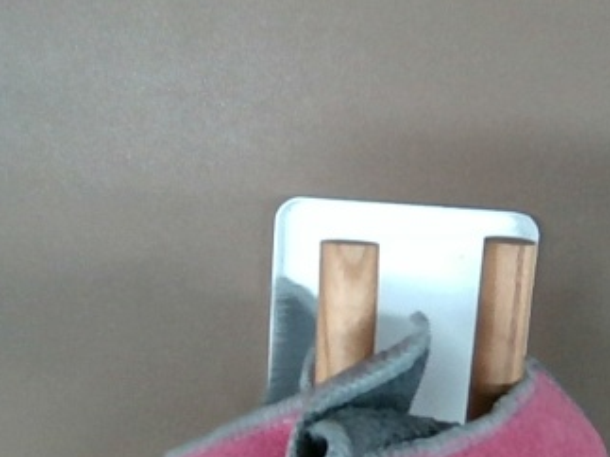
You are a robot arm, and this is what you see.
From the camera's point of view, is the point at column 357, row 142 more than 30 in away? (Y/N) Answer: N.
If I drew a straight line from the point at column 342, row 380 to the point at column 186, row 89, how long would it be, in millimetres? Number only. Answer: 172
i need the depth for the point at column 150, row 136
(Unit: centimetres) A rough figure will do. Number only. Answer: 31
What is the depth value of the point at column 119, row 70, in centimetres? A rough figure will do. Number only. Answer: 30
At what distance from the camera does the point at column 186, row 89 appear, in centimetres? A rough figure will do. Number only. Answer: 30
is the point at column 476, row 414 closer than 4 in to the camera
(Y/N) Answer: N.
